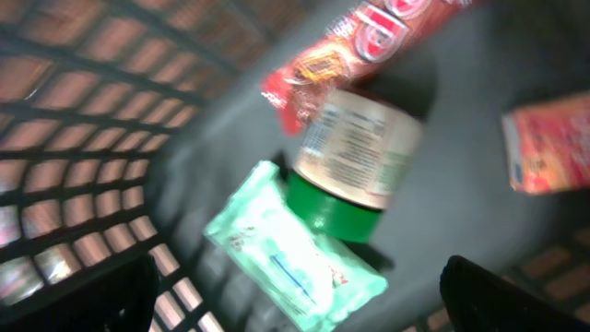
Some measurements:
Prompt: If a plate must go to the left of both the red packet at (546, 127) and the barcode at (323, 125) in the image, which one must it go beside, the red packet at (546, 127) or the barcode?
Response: the barcode

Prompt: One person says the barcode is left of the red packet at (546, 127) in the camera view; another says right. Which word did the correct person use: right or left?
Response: left

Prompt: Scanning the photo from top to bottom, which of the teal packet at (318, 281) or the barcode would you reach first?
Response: the barcode

